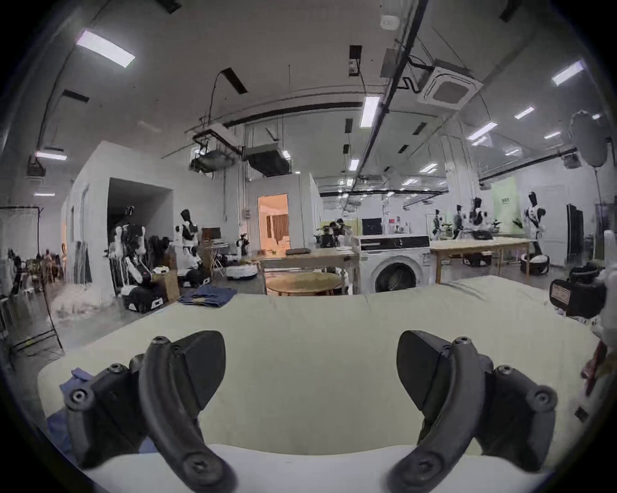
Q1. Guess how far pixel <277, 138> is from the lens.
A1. About 680.5 centimeters

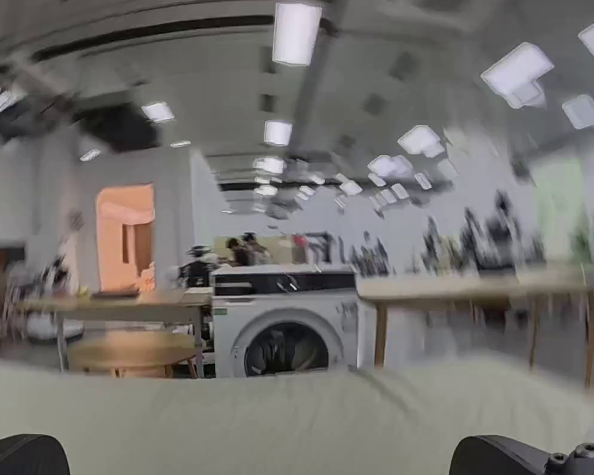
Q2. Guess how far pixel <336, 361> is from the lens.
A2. About 132.8 centimeters

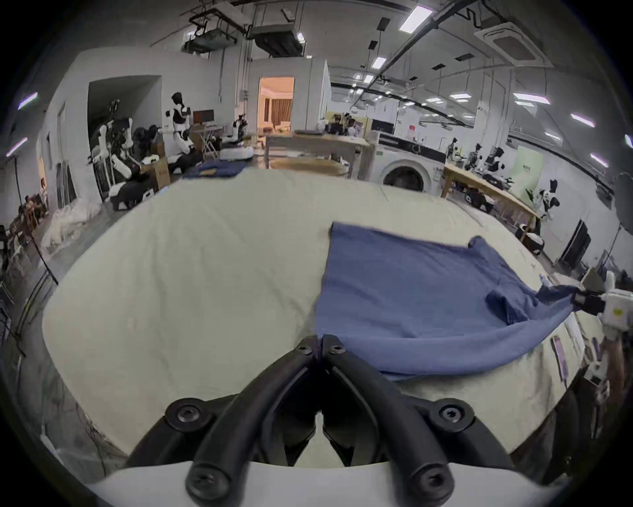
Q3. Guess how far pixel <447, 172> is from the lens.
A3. About 118.5 centimeters

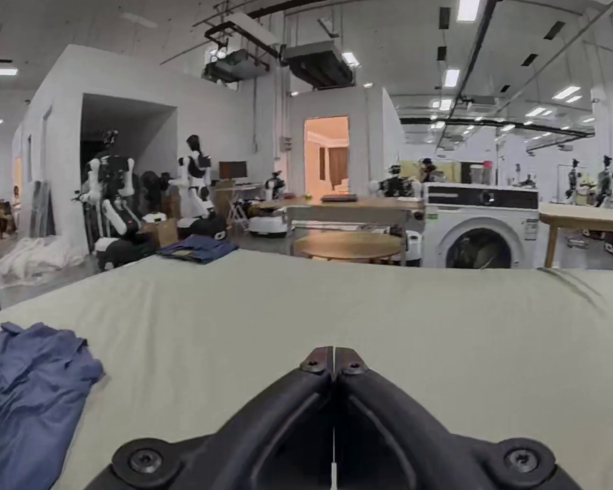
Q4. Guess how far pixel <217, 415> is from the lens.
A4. About 30.7 centimeters

